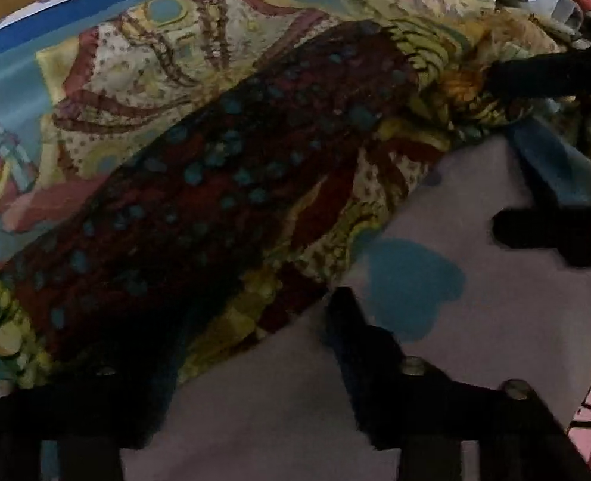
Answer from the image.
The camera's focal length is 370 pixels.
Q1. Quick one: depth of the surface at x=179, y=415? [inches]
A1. About 4.1 inches

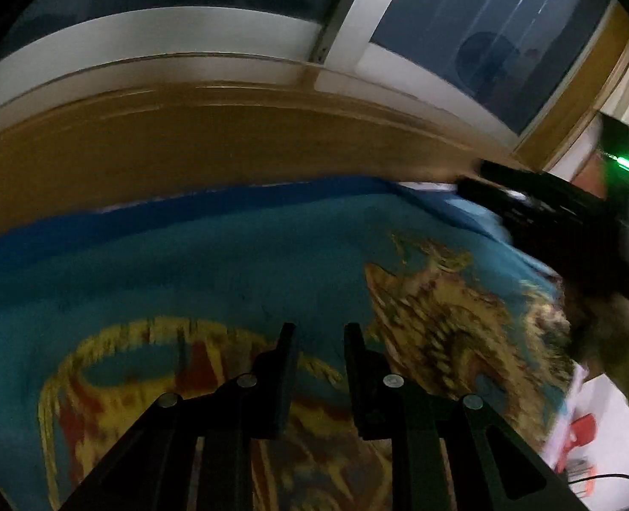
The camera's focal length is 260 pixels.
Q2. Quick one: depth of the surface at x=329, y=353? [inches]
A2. About 5.4 inches

